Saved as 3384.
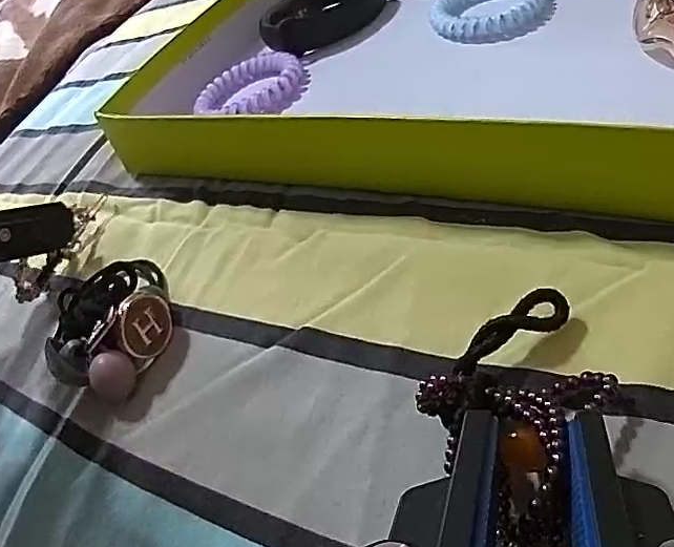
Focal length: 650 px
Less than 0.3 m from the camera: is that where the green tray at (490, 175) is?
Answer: Yes
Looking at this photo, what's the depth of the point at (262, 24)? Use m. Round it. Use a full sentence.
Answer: From the lens, the point at (262, 24) is about 0.30 m away.
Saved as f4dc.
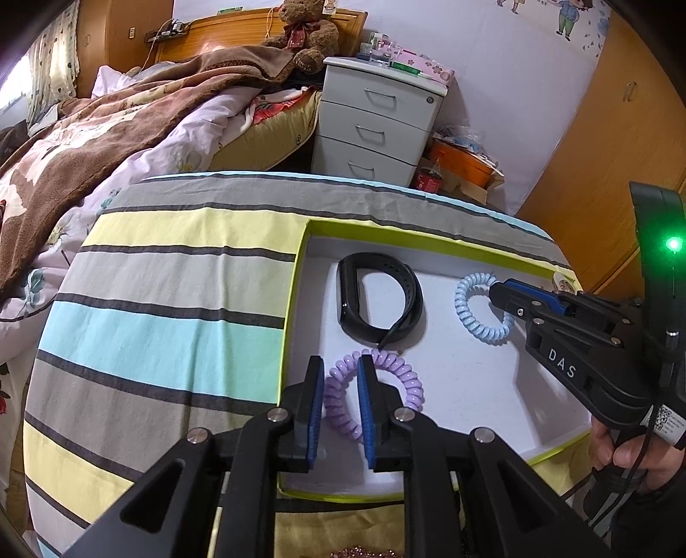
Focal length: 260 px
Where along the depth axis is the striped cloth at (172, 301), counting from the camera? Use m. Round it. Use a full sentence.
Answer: Seen from the camera, the striped cloth at (172, 301) lies at a depth of 0.14 m.
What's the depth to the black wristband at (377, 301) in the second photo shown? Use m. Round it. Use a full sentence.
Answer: The camera is separated from the black wristband at (377, 301) in the second photo shown by 0.17 m.
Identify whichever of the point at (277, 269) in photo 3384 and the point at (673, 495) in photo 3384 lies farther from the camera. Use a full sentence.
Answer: Of the point at (277, 269) in photo 3384 and the point at (673, 495) in photo 3384, the one sitting further away is the point at (277, 269) in photo 3384.
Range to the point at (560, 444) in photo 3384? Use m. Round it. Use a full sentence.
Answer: The distance from the camera to the point at (560, 444) in photo 3384 is 0.11 m.
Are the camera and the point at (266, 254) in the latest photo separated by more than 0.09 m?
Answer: Yes
